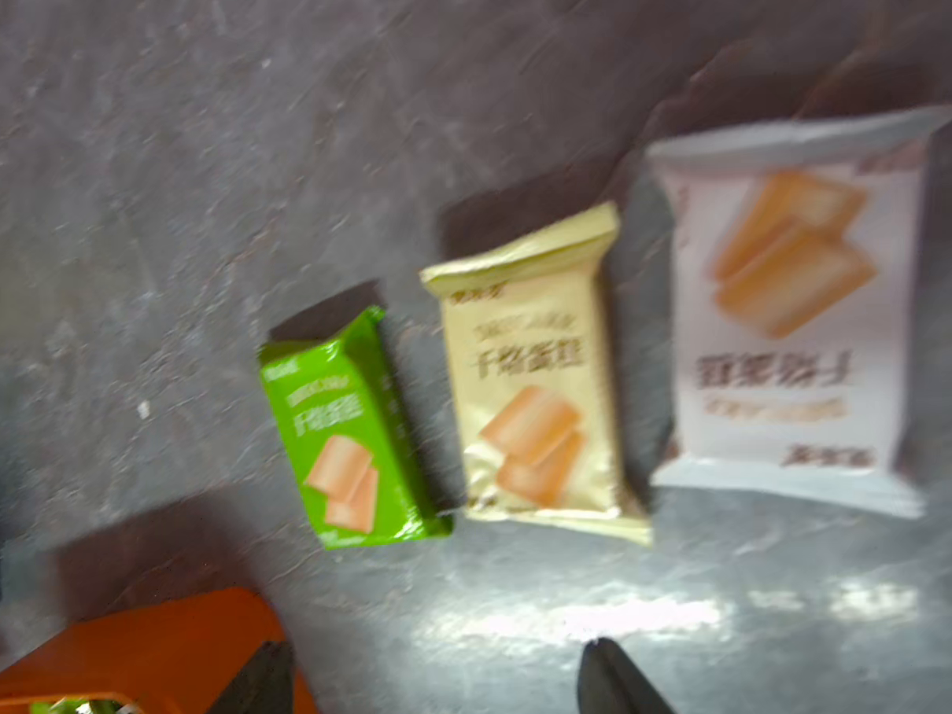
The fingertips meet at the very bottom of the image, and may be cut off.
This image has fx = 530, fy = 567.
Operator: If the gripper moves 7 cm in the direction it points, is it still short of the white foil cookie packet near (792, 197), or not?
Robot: No.
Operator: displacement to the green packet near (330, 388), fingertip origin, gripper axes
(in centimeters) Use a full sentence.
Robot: Expressed in the hand's own frame, the displacement to the green packet near (330, 388) is 3.3 cm to the left, 0.6 cm up and 9.1 cm forward.
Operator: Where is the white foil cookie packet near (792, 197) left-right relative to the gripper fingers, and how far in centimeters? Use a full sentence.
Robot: The left-right offset of the white foil cookie packet near (792, 197) with respect to the end effector is 7.4 cm to the right.
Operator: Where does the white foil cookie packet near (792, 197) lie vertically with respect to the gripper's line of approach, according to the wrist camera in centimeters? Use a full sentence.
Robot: In the tool frame, the up-or-down offset from the tool line to the white foil cookie packet near (792, 197) is 6.9 cm up.
